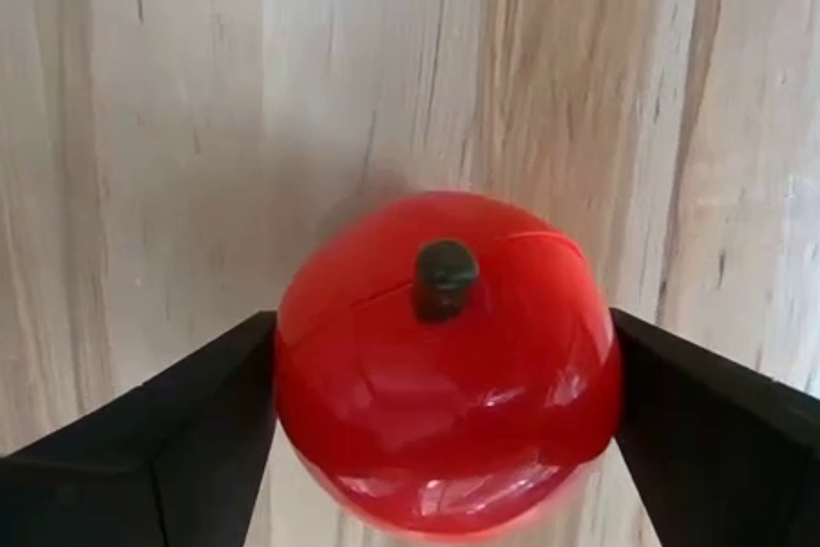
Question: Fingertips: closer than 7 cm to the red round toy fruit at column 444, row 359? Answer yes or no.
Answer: Yes.

